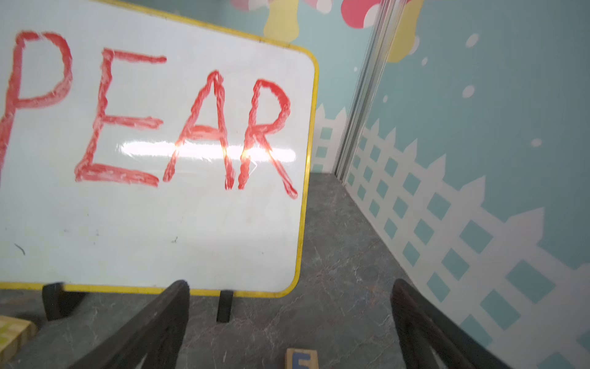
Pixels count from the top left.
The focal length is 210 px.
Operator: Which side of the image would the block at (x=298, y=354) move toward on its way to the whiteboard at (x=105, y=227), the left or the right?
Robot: left
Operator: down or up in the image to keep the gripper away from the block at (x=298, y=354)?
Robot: up
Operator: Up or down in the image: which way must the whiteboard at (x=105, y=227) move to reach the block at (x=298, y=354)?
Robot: down
